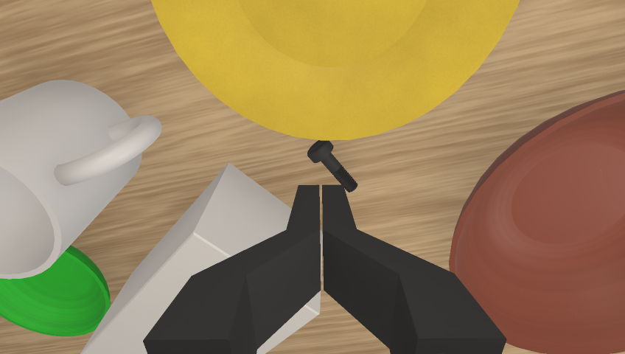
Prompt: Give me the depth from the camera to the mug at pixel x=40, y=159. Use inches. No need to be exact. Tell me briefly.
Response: It's about 6 inches away.

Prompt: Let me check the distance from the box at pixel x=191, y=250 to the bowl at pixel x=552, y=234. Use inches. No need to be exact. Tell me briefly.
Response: approx 9 inches

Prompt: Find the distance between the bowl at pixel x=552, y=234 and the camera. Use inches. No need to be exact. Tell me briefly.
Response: It's roughly 10 inches from the lens.

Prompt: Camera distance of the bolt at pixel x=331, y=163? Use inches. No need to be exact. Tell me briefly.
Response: Maybe 9 inches.

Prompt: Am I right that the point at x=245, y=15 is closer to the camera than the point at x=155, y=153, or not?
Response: yes

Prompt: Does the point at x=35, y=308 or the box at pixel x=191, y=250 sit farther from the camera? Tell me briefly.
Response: The point at x=35, y=308.

